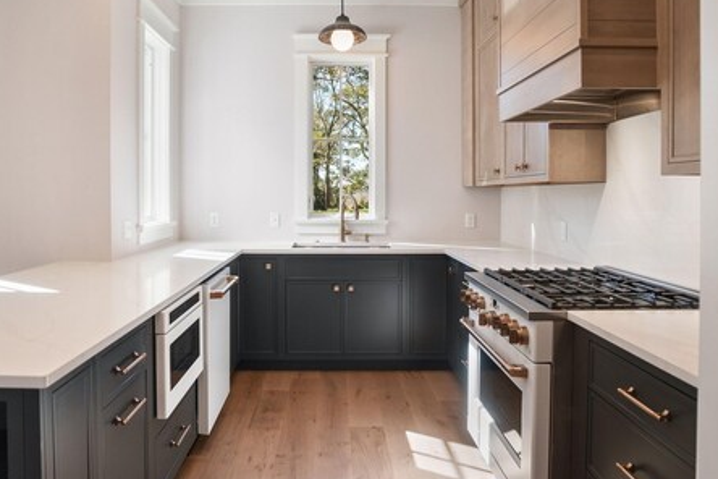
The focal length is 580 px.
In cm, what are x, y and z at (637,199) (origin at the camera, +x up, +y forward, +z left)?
(18, 260, -121)

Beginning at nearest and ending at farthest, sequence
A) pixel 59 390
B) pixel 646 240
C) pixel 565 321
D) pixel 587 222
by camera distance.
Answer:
pixel 59 390 < pixel 565 321 < pixel 646 240 < pixel 587 222

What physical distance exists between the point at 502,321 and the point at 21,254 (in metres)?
2.50

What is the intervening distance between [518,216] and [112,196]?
2656 mm

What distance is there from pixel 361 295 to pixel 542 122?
171cm

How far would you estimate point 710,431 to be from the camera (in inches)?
39.5

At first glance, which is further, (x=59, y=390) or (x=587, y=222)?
(x=587, y=222)

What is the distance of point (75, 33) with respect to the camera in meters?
2.94

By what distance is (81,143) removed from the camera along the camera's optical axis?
2986mm

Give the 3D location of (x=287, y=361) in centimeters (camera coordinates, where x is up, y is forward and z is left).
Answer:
(-83, 396, 50)

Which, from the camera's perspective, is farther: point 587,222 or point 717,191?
point 587,222

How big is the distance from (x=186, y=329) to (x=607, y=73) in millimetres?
1834

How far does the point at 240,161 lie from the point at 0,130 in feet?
5.60

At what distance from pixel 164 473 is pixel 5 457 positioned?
3.13 feet

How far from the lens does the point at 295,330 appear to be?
391 cm

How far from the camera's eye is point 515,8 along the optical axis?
2516 millimetres

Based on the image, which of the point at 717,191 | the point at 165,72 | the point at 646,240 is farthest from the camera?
the point at 165,72

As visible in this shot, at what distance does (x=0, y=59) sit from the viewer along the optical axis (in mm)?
2932

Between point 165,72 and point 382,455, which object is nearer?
point 382,455

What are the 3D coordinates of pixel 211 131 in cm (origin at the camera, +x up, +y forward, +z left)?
(82, 432, 113)

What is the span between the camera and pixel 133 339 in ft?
5.98

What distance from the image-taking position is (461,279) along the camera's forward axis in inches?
142

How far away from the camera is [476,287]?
273cm
